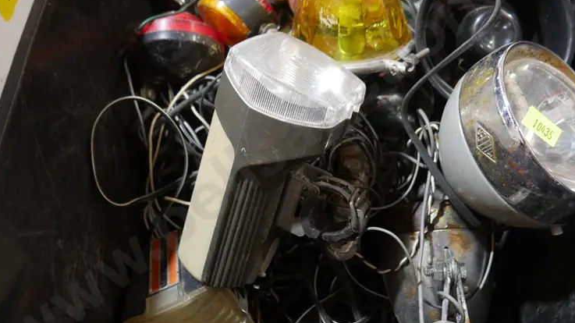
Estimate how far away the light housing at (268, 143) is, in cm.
38.3
